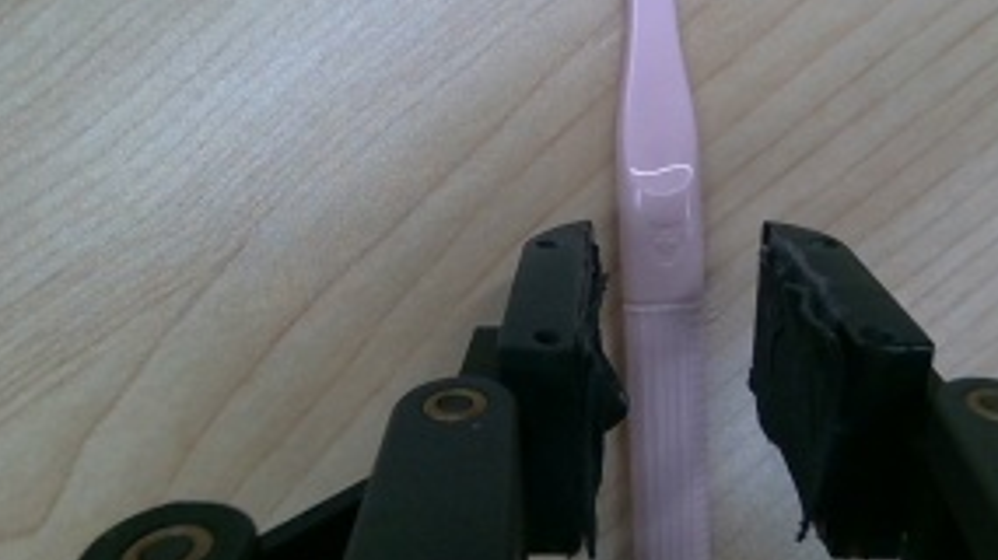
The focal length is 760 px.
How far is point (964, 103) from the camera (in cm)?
12.1
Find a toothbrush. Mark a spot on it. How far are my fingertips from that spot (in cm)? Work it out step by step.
Where the fingertips would meet: pixel (670, 290), depth ~ 11.2 cm
Toothbrush: pixel (663, 292), depth ~ 11.8 cm
Ahead = object depth - fingertip depth = 11.8 - 11.2 = 0.6 cm
Right of the fingertips ~ 0.0 cm
Down from the fingertips ~ 0.0 cm
Distance = sqrt(ahead**2 + right**2 + down**2) = sqrt(0.6**2 + 0.0**2 + 0.0**2) = 0.6 cm
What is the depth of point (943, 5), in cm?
11.8
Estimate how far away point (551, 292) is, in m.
0.084
